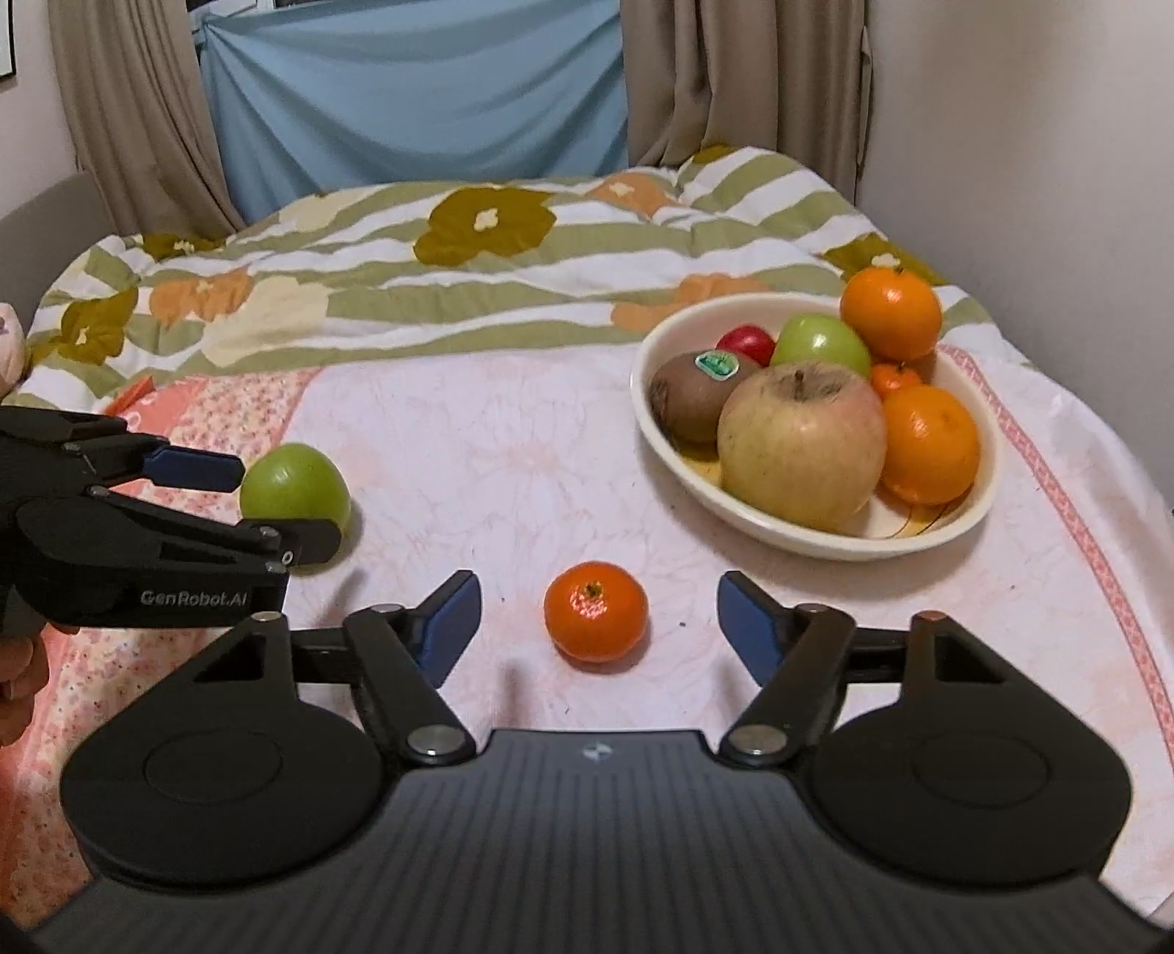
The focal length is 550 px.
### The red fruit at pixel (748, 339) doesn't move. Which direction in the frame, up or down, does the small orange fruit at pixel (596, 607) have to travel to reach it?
up

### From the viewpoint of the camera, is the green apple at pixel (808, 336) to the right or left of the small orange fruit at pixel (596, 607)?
right

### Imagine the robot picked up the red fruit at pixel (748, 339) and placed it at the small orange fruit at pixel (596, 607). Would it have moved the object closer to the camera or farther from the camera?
closer

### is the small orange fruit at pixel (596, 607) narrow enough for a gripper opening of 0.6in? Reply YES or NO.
NO

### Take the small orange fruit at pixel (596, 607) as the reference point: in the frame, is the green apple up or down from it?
up

